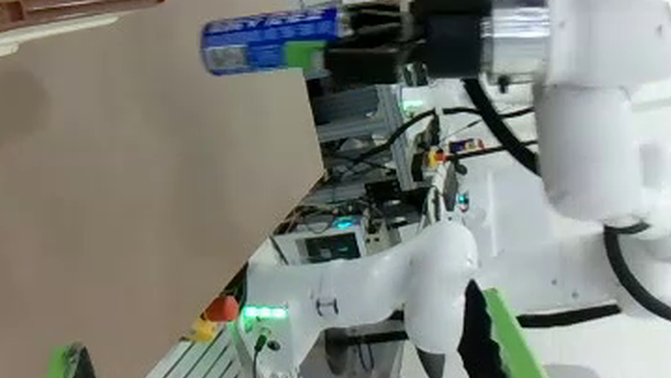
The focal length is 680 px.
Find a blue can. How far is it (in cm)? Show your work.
Pixel: (270, 42)
Endpoints: (201, 48), (340, 36)
Apparent size = sqrt((340 - 201)^2 + (48 - 36)^2) = 140 px
Real size: about 12.6 cm
Distance from the camera = focal length * real size / apparent size = 680 * 12.6 / 140 = 61.2 cm
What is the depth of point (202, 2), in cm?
88.7
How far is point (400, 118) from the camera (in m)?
2.563
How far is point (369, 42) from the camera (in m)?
0.559
